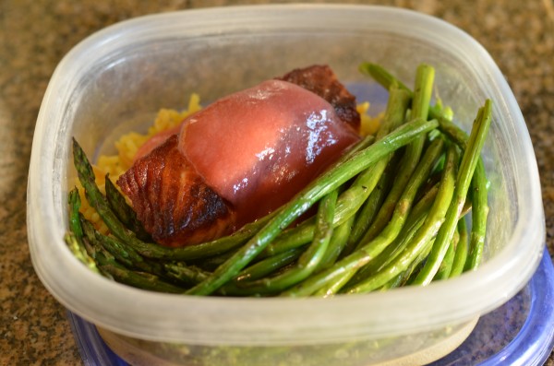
The salmon fillet near (224, 150) is roughly 4.3 cm across.
The 3D distance between the salmon fillet near (224, 150) and the asparagus spear near (311, 198) comes to 4.2 cm.
The depth at the salmon fillet near (224, 150) is 34.5 cm.
